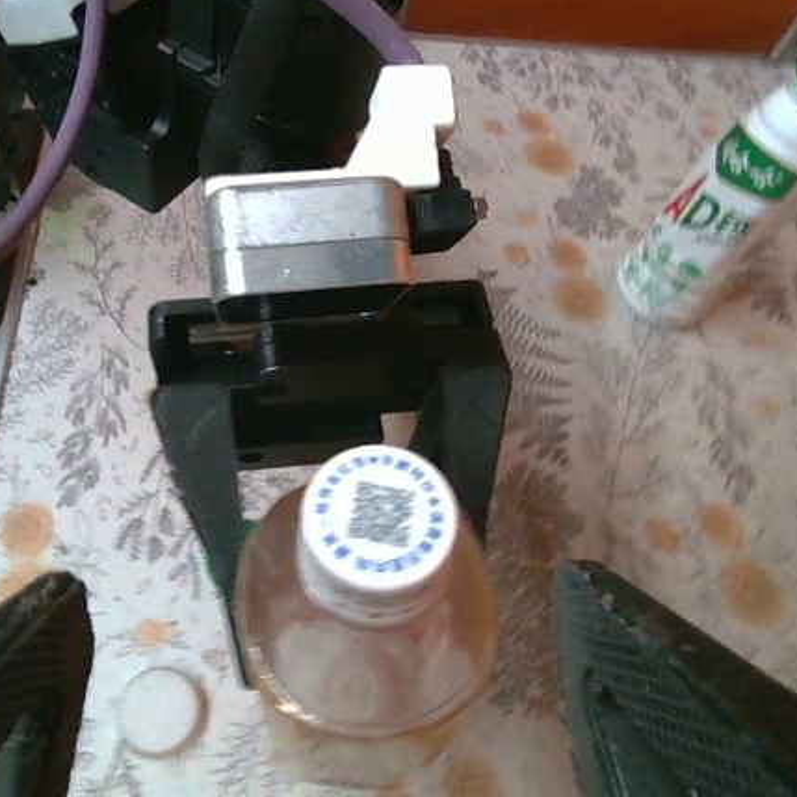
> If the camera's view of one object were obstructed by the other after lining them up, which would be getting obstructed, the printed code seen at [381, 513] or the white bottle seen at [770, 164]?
the white bottle
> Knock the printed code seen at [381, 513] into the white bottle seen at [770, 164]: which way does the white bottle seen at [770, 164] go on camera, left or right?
right
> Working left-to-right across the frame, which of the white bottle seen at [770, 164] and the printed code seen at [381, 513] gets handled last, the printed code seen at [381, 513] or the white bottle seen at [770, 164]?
the white bottle
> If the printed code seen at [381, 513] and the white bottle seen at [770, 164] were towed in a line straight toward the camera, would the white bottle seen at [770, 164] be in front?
no
